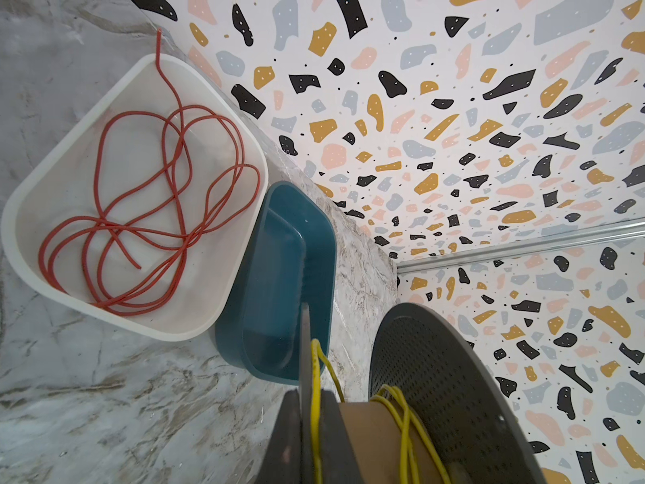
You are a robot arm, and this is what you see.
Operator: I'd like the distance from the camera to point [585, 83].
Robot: 15.4 inches
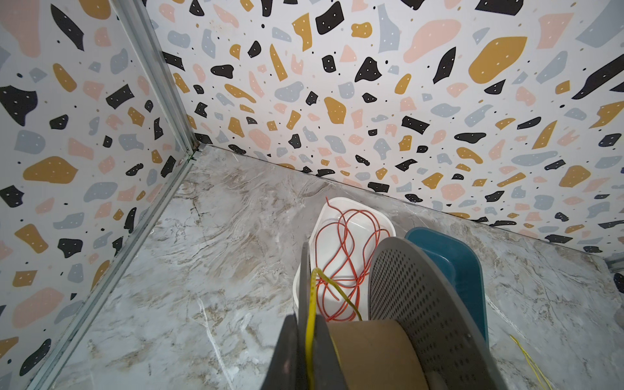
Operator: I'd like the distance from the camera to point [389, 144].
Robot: 19.1 inches
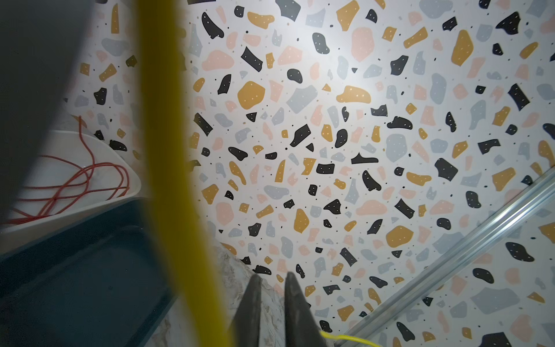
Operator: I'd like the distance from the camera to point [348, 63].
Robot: 17.0 inches
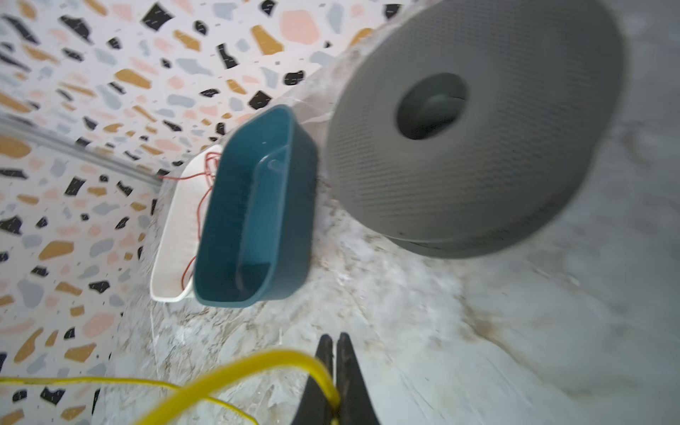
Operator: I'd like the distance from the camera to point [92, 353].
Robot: 24.5 inches
